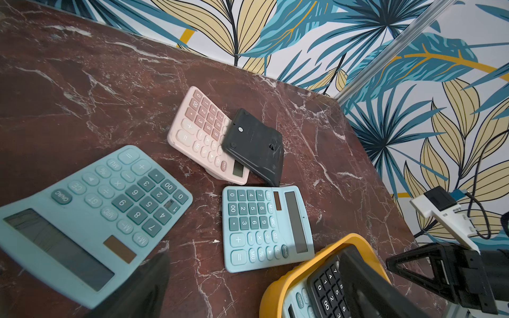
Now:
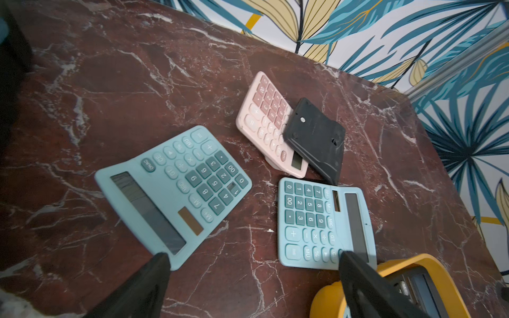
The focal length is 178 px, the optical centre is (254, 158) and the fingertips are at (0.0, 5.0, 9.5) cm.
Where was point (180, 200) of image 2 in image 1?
[105, 229]
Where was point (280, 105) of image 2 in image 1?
[216, 117]
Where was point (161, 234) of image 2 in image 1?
[80, 272]
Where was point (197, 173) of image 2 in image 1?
[127, 197]
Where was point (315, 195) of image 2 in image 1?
[258, 198]
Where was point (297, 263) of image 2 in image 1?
[243, 267]
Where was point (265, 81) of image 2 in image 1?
[198, 95]
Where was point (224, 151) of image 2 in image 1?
[160, 168]
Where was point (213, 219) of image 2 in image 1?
[148, 242]
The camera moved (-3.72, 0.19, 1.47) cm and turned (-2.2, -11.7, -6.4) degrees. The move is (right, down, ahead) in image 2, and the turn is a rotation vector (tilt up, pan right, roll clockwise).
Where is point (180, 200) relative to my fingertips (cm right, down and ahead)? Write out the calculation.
Match in image 1: (105, 229)
Lens distortion: small
With the camera's turn undone = (105, 229) rotated by (2.2, 11.7, 6.4) degrees = (154, 200)
Disparity in x = 154 - 180 = -26 px
Pixels from centre = 154 - 254 = -100 px
Depth = (focal length · move right - pixels from centre · move ahead) / disparity = (178 · (-3.72) - (-100) · 1.47) / (-26) = (-662.16 - (-147)) / (-26) = -515.16 / (-26) = 19.8 cm
Right of the camera ≈ -8.2 cm
Down from the camera ≈ 4.4 cm
From the fingertips = (right, down, depth) - fingertips = (-8.2, 4.4, 19.8) - (0.0, 5.0, 9.5) = (-8.2, -0.6, 10.3) cm
Is that point where the fingertips would close? no
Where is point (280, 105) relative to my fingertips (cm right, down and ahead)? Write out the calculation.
Match in image 1: (216, 117)
Lens distortion: small
With the camera's turn undone = (216, 117) rotated by (2.2, 11.7, 6.4) degrees = (258, 109)
Disparity in x = 258 - 280 = -22 px
Pixels from centre = 258 - 254 = 4 px
Depth = (focal length · move right - pixels from centre · move ahead) / disparity = (178 · (-3.72) - 4 · 1.47) / (-22) = (-662.16 - 5.88) / (-22) = -668.04 / (-22) = 30.4 cm
Right of the camera ≈ 4.4 cm
Down from the camera ≈ -8.5 cm
From the fingertips = (right, down, depth) - fingertips = (4.4, -8.5, 30.4) - (0.0, 5.0, 9.5) = (4.4, -13.5, 20.9) cm
Is that point where the fingertips would close? no
